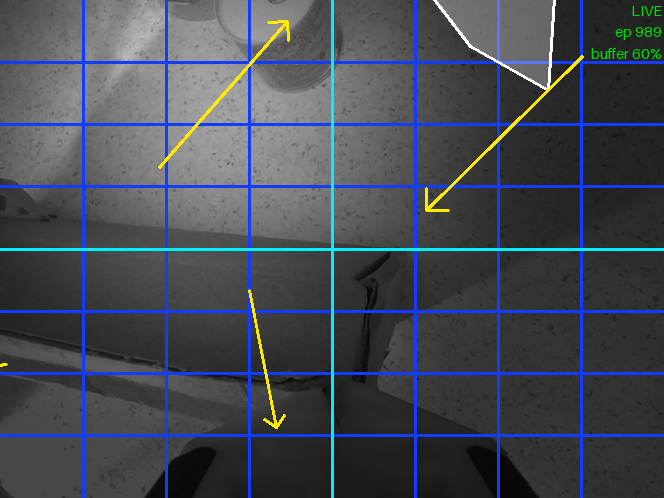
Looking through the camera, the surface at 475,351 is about 10 inches away.
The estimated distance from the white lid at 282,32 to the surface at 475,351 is 9 inches.
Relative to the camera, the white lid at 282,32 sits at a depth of 10 inches.
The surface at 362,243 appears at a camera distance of 11 inches.
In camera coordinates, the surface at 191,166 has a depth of 13 inches.
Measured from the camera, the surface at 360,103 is 12 inches away.
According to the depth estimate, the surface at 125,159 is 14 inches from the camera.
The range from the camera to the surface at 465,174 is 11 inches.
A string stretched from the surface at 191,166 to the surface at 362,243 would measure 6 inches.
